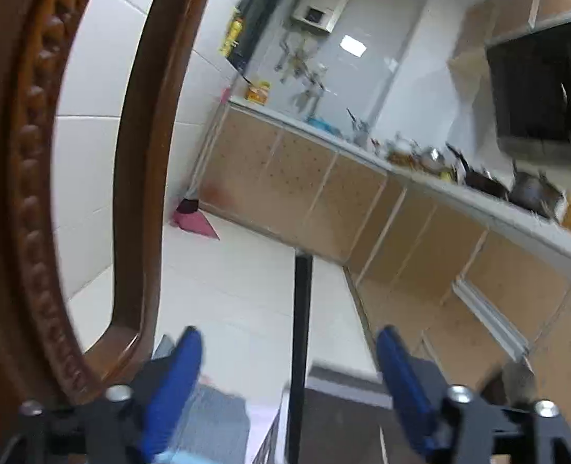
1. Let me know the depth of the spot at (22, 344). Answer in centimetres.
roughly 9.6 cm
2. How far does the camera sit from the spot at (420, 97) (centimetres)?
roughly 202.6 cm
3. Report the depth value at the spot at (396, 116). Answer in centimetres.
roughly 208.0 cm
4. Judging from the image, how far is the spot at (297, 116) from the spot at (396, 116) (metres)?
roughly 0.768 m
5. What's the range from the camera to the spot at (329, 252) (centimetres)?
roughly 219.5 cm
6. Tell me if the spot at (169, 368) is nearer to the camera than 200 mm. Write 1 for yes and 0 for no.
1
